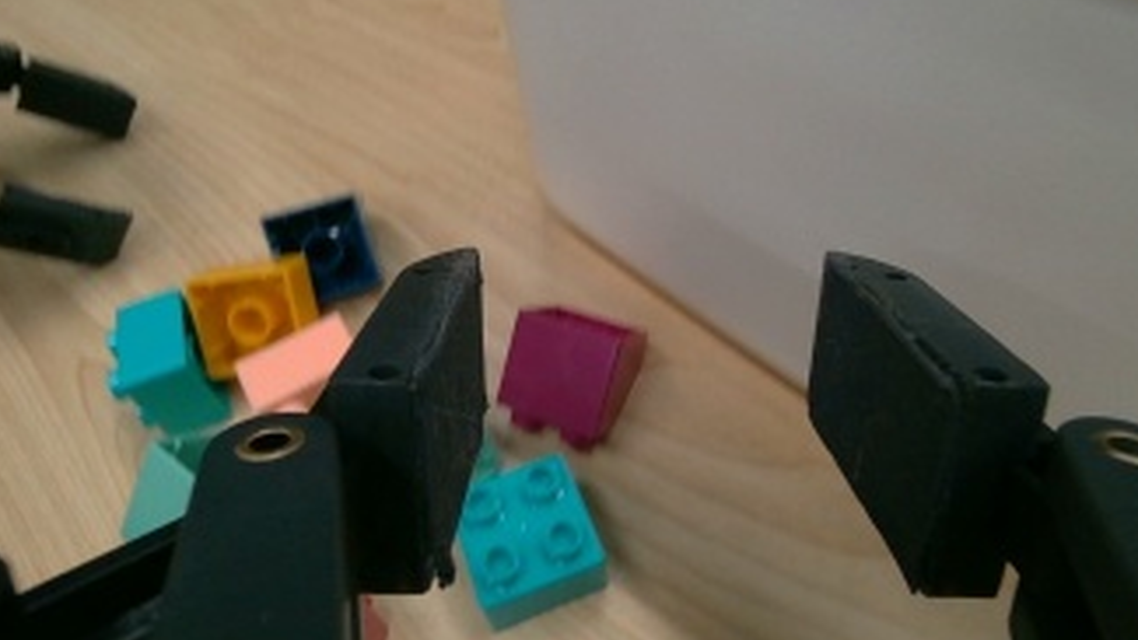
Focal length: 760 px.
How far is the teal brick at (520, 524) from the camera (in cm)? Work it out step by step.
Physical size: about 3.5 cm
Endpoints: (500, 473), (553, 606)
Apparent size = sqrt((553 - 500)^2 + (606 - 473)^2) = 143 px
Distance from the camera = focal length * physical size / apparent size = 760 * 3.5 / 143 = 18.6 cm
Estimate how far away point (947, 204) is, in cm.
13.7
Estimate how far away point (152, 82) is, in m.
0.362
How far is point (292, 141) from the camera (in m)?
0.324
